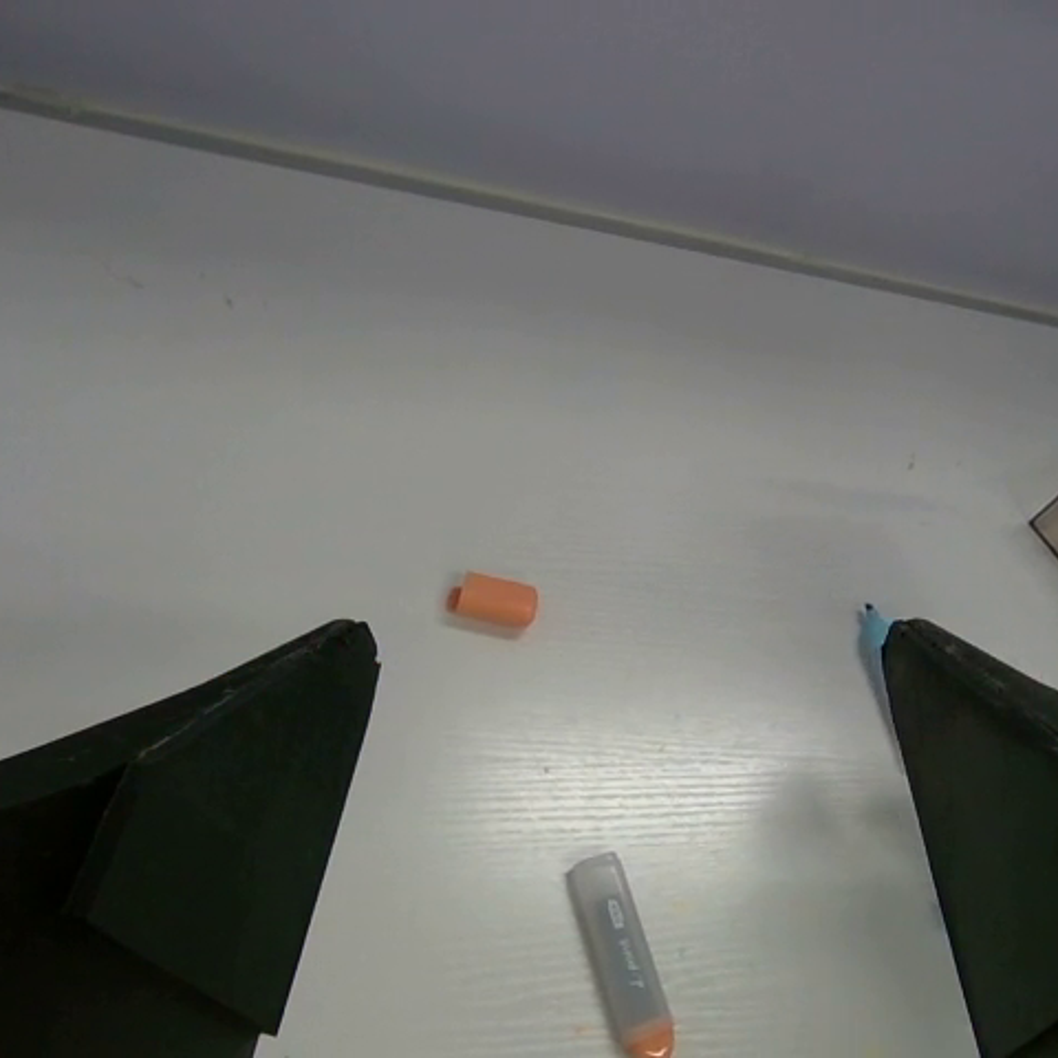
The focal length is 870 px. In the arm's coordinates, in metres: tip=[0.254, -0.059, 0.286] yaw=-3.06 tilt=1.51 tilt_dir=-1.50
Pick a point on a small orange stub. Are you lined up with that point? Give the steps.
Small orange stub: at (490, 600)
Where the gripper would land if it went straight down: (448, 941)
Error right in the picture: about -0.003 m
Error up in the picture: about 0.158 m
Picture right, in the arm's axes = (cos(yaw), sin(yaw)) = (cos(-3.06), sin(-3.06)) = (-0.997, -0.082)
Picture up, in the arm's axes = (-sin(yaw), cos(yaw)) = (0.082, -0.997)
Move = error right * picture right + error up * picture up = -0.003 * (-0.997, -0.082) + 0.158 * (0.082, -0.997) = (0.016, -0.157) m
Target = tip + move = (0.254, -0.059) + (0.016, -0.157) = (0.270, -0.216) m
Length of the move = sqrt(0.016^2 + (-0.157)^2) = 0.158 m
Lined up (within 0.02 m)? 0.158 >= 0.02, so no
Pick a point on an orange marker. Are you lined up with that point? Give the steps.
Orange marker: at (613, 931)
Where the gripper would land if it went straight down: (448, 941)
Error right in the picture: about 0.071 m
Error up in the picture: about 0.006 m
Picture right, in the arm's axes = (cos(yaw), sin(yaw)) = (cos(-3.06), sin(-3.06)) = (-0.997, -0.082)
Picture up, in the arm's axes = (-sin(yaw), cos(yaw)) = (0.082, -0.997)
Move = error right * picture right + error up * picture up = 0.071 * (-0.997, -0.082) + 0.006 * (0.082, -0.997) = (-0.070, -0.012) m
Target = tip + move = (0.254, -0.059) + (-0.070, -0.012) = (0.184, -0.071) m
Length of the move = sqrt((-0.070)^2 + (-0.012)^2) = 0.071 m
Lined up (within 0.02 m)? 0.071 >= 0.02, so no
